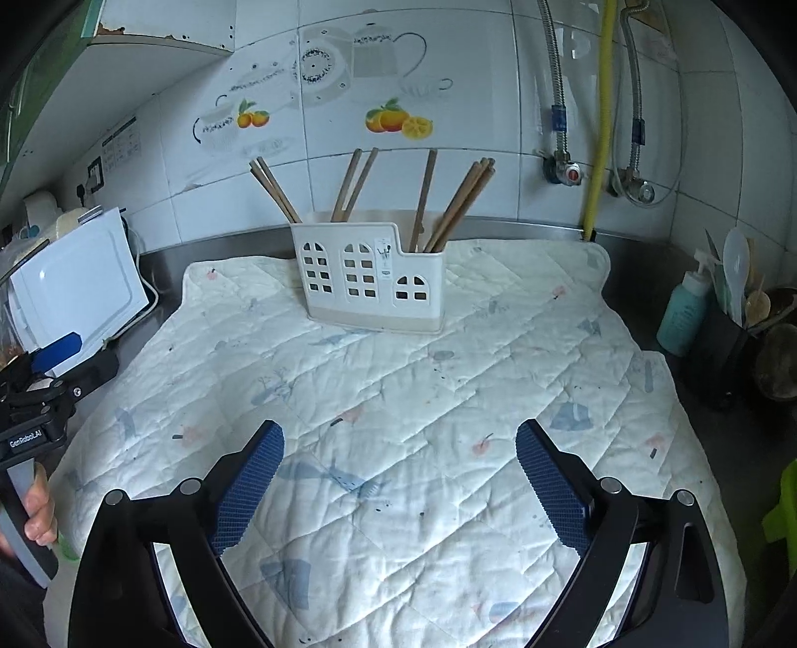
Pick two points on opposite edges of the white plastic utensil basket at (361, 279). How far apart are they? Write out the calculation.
Physical size ≈ 15.6 cm
Edges: (367, 210), (367, 328)
Apparent size = 328 - 210 = 118 px
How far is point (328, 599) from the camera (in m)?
0.144
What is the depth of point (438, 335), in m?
0.380
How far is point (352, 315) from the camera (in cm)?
39.7
